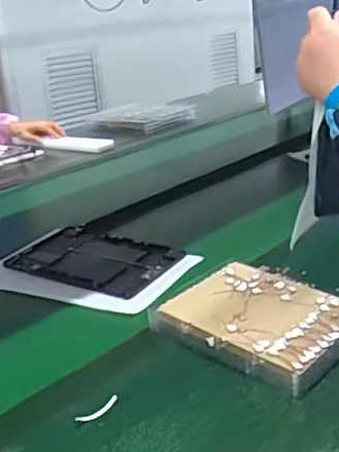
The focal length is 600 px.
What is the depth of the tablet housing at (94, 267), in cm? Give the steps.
Endpoints: (4, 265), (185, 252)
Real span ≈ 27.6 cm
Span in the image = √((185 - 4)² + (265 - 252)²) = 181 px
Distance = focal length · real span / span in the image = 600 · 27.6 / 181 = 91.5 cm
